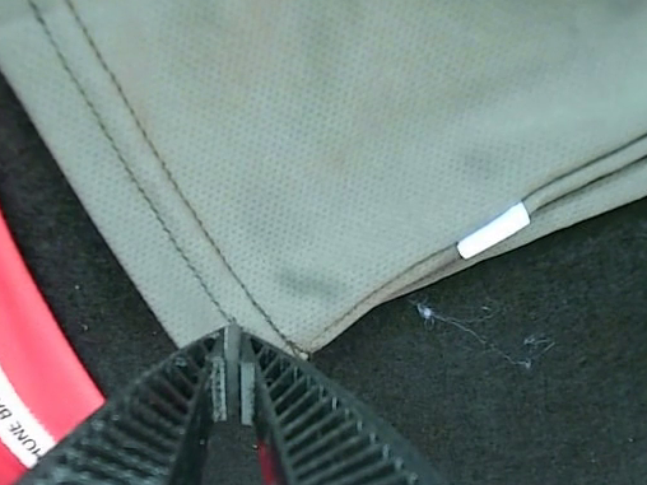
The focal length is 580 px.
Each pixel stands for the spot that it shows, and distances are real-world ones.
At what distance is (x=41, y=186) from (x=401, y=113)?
0.09 meters

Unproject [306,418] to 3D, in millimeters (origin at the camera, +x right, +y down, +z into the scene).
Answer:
(-3, 29, 96)

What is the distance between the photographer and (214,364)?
11.4cm

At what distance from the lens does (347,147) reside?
13.3cm

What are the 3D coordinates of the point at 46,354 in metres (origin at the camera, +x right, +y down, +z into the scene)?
(-0.066, 0.027, 0.134)

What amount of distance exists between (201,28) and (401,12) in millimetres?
44

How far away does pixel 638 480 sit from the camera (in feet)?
0.52

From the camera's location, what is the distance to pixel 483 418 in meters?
0.15

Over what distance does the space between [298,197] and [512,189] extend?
47mm

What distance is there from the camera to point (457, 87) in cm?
13.2

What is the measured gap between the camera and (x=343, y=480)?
0.274ft

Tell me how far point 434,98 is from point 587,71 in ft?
0.11

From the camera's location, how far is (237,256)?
13.3 centimetres

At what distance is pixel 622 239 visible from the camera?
14.3 centimetres

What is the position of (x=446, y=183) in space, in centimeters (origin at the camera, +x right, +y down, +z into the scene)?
(2.7, -1.3, 13.1)

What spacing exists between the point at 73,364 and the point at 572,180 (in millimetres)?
123

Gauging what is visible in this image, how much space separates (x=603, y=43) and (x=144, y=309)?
12.3 centimetres

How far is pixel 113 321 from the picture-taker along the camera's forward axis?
142 mm
